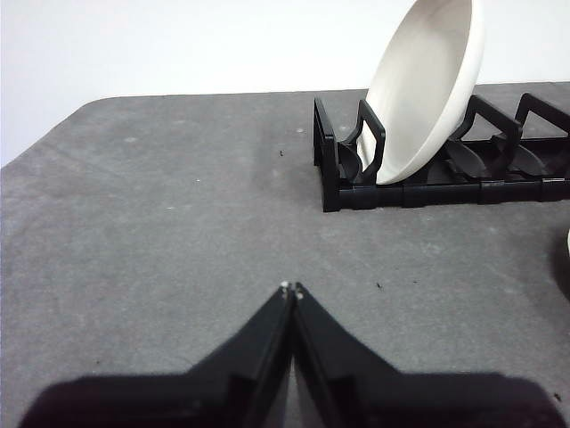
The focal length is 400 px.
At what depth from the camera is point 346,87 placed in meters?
0.750

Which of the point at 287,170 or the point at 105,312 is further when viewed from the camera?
the point at 287,170

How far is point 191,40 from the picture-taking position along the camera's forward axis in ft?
2.266

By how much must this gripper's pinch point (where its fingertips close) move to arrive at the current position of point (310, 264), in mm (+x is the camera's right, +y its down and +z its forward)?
(15, 14, 195)

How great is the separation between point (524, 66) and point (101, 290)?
0.807 meters

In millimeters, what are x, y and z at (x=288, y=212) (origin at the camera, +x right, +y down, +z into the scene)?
(-3, -2, 394)

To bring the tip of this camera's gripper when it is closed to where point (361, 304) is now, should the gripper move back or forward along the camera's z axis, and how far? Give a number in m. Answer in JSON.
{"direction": "forward", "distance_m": 0.157}

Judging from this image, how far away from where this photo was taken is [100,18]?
66.4cm

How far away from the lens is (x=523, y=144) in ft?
1.616

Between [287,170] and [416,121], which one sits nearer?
[416,121]

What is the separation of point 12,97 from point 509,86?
893 mm

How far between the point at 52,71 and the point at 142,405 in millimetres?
804

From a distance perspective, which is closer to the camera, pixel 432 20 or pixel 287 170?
pixel 432 20

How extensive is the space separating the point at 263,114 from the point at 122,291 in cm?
40.5

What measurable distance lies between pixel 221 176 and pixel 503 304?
308 mm

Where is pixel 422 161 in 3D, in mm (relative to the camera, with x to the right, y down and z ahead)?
(111, -45, 344)

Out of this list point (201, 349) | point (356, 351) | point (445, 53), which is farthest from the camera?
point (445, 53)

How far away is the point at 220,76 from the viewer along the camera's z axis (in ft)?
2.374

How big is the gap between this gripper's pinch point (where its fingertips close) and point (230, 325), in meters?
0.157

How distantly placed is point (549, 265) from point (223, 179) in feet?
1.054

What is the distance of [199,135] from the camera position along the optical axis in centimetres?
56.7

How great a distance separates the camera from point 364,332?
26.9 centimetres

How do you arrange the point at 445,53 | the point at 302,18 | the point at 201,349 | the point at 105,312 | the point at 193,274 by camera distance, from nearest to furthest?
1. the point at 201,349
2. the point at 105,312
3. the point at 193,274
4. the point at 445,53
5. the point at 302,18

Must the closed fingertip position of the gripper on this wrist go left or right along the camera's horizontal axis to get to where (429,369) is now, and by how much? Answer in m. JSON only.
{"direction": "right", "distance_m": 0.083}

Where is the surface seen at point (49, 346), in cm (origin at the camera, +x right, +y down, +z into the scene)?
(-15.8, 8.6, 26.6)

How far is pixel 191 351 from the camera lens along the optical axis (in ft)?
0.851

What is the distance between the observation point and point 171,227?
1.235 ft
